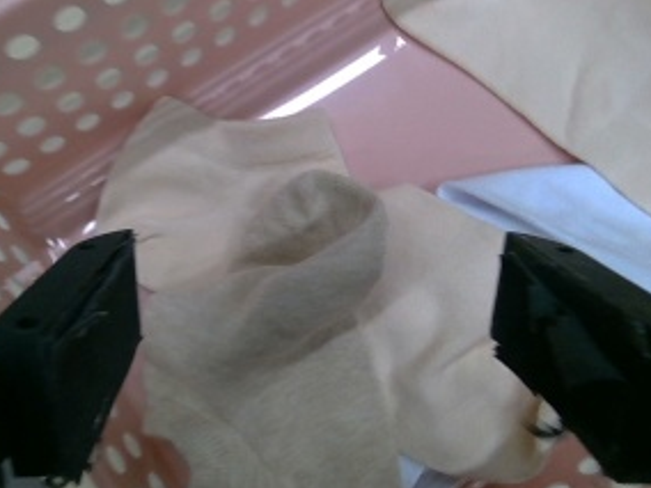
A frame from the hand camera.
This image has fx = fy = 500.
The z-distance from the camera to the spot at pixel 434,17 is 0.21 m.
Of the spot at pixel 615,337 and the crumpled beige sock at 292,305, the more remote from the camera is the crumpled beige sock at 292,305.
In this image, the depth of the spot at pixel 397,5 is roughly 0.21 m.
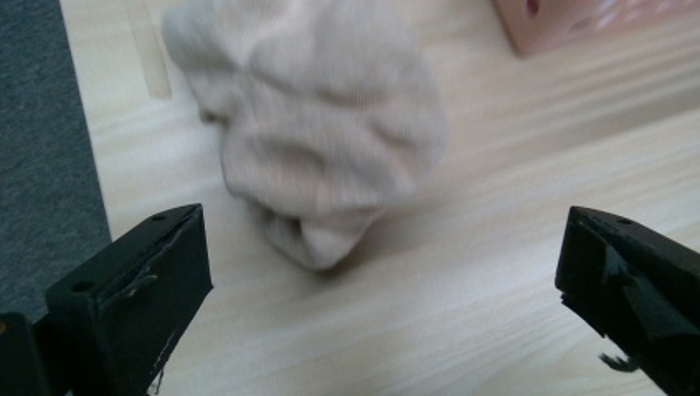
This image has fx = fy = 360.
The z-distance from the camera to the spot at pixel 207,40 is 0.12 m.
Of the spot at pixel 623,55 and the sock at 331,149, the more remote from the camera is the spot at pixel 623,55.
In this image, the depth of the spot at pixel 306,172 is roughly 0.12 m.
